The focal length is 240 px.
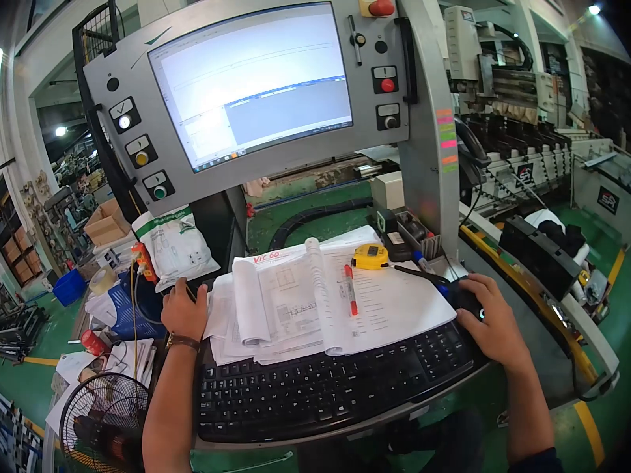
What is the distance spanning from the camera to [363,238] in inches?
24.13

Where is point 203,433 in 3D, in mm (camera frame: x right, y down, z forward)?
(-169, 308, 254)

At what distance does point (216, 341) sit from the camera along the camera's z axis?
39.4 centimetres

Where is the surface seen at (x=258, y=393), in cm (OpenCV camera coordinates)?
(-8.4, 23.8, 30.6)

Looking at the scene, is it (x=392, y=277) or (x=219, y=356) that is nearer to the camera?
(x=219, y=356)

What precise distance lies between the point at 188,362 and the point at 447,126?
66.2 cm

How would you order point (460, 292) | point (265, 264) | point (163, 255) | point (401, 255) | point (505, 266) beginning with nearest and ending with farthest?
point (460, 292), point (401, 255), point (265, 264), point (163, 255), point (505, 266)

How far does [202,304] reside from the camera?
454 mm

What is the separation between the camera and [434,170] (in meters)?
0.466

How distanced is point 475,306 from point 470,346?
67 mm

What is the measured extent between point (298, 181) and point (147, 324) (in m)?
3.271

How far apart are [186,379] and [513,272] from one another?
4.377ft

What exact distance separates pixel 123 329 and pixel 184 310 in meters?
0.760

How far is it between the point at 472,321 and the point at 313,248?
350 millimetres

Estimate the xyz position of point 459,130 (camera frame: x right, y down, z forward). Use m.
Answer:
(0.357, -0.259, 0.480)

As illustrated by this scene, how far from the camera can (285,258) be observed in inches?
22.76

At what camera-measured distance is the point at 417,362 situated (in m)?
0.299

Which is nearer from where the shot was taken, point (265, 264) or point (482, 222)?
point (265, 264)

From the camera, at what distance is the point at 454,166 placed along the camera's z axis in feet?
1.488

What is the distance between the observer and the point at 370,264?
480 millimetres

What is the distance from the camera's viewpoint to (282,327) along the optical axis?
15.52 inches

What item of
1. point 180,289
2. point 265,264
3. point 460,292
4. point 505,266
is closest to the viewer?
point 460,292

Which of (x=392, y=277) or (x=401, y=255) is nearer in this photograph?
(x=392, y=277)
